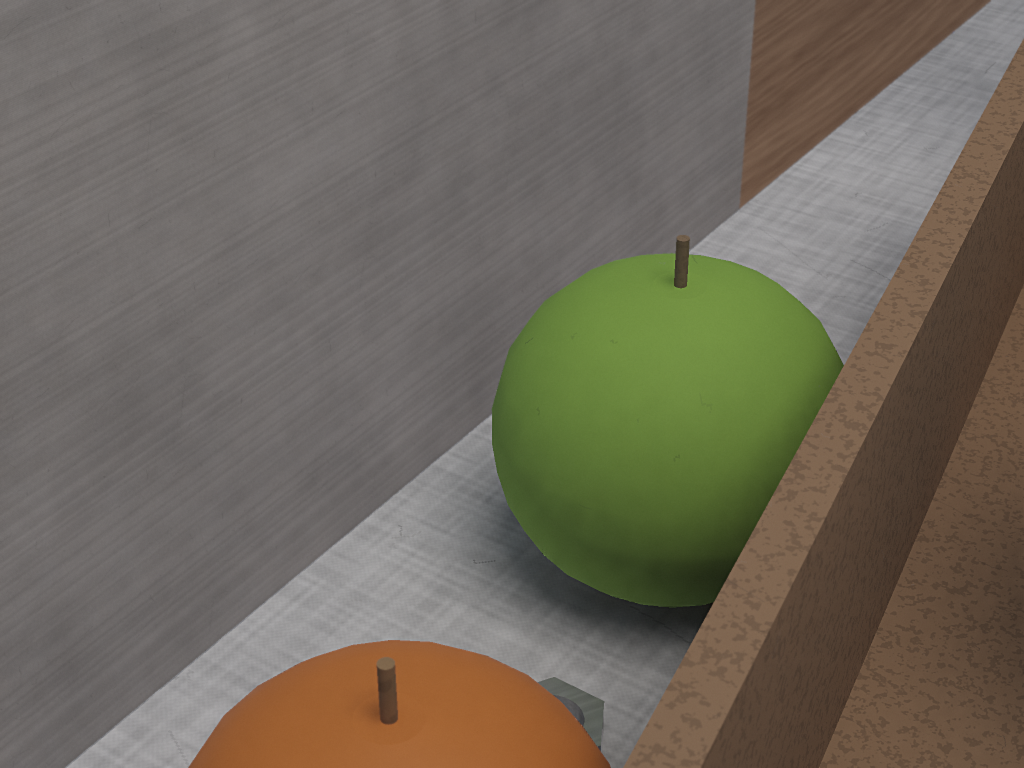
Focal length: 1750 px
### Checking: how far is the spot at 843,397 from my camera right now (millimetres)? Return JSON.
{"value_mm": 286}

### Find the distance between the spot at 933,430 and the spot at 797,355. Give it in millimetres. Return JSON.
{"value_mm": 45}

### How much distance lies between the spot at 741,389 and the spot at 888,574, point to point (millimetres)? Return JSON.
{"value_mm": 54}

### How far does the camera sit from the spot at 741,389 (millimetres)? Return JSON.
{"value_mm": 318}

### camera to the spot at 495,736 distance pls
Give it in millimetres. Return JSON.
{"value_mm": 240}

